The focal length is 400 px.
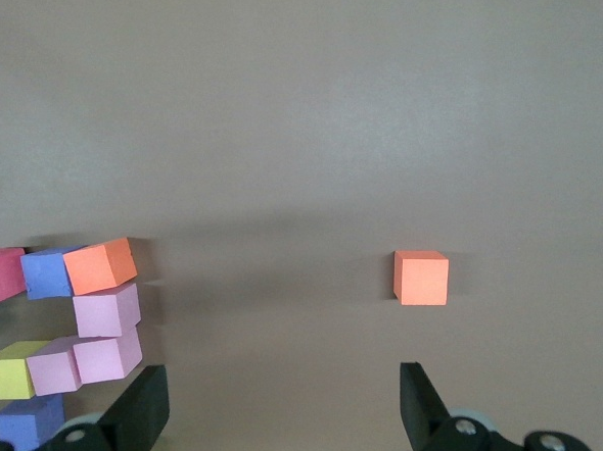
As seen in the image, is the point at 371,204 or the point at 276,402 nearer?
the point at 371,204

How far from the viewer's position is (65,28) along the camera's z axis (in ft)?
1.81

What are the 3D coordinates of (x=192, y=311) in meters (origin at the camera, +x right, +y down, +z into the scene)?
(-0.163, 0.130, 0.598)

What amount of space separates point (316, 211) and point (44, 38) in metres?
0.45

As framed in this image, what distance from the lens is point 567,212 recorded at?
542 mm

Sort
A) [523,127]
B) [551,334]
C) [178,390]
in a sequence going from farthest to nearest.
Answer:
[178,390]
[551,334]
[523,127]

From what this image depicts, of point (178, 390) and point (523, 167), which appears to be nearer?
point (523, 167)

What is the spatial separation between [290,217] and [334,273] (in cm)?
10.4

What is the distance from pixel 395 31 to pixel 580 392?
23.33 inches

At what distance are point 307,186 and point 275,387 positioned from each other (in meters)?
0.31

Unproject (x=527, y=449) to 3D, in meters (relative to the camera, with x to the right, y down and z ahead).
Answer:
(0.058, 0.057, 0.098)

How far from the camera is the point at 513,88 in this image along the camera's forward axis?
1.718 ft

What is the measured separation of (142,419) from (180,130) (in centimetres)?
48.9

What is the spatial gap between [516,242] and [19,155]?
2.387 feet

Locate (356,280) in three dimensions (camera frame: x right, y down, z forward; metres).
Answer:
(0.080, 0.080, 0.575)

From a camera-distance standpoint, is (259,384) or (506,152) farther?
(259,384)

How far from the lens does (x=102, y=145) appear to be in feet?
1.87

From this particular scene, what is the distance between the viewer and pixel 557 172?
53.5 cm

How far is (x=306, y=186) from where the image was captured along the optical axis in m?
0.56

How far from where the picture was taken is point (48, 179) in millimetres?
582

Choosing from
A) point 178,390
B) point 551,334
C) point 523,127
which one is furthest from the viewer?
point 178,390

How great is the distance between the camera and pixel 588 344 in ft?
1.86

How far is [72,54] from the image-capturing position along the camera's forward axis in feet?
1.82
